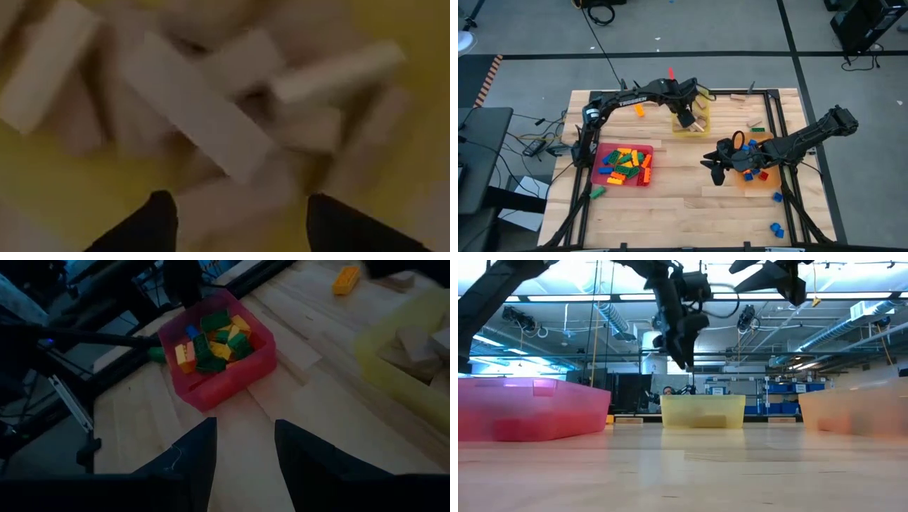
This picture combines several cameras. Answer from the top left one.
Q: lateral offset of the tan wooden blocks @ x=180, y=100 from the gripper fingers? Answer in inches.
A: It comes to 0.9 in to the left.
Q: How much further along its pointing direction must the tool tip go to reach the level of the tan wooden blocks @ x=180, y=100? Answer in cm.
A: 8.4 cm along the approach axis.
